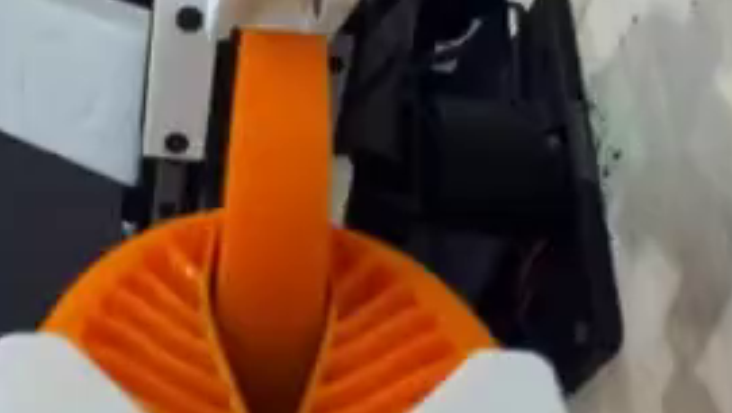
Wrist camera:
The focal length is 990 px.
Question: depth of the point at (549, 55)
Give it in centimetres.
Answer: 49.7 cm

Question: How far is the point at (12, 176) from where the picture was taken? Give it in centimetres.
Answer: 256.6 cm

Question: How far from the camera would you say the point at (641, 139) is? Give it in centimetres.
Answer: 41.7 cm

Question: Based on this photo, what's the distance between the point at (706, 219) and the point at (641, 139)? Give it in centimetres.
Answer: 6.1 cm

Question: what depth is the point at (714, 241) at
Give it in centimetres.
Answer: 35.9 cm

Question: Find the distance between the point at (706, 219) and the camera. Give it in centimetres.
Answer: 36.6 cm

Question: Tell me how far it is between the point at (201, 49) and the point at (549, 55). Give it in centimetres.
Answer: 25.5 cm

